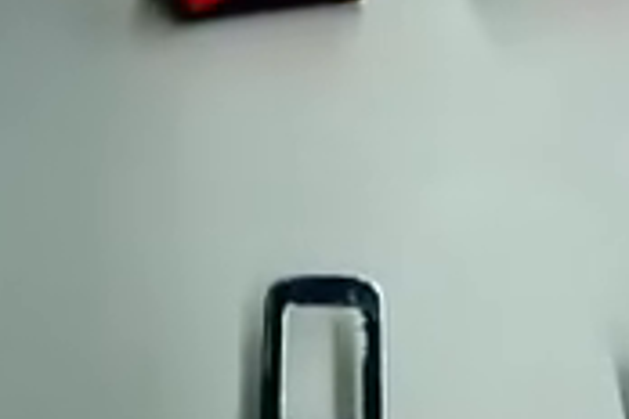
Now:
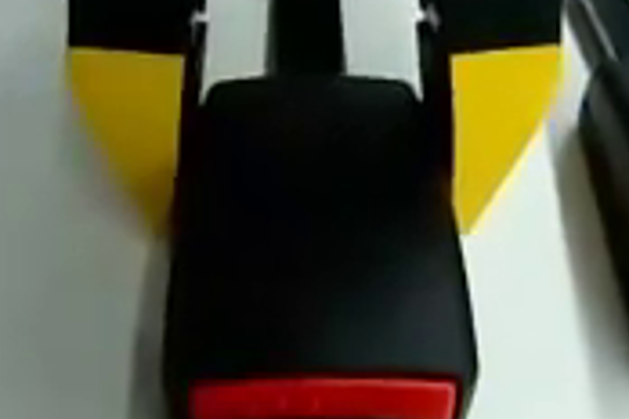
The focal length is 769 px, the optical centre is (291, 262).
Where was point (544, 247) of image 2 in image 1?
out of view
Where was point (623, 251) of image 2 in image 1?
out of view
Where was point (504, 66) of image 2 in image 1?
out of view
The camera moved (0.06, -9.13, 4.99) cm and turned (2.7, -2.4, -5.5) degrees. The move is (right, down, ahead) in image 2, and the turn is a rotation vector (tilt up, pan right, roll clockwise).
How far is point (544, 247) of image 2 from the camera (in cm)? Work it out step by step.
In image 1: out of view, so can't triangulate
Depth by eye ≈ 16.4 cm
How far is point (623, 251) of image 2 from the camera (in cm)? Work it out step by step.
In image 1: out of view, so can't triangulate
Depth by eye ≈ 15.5 cm
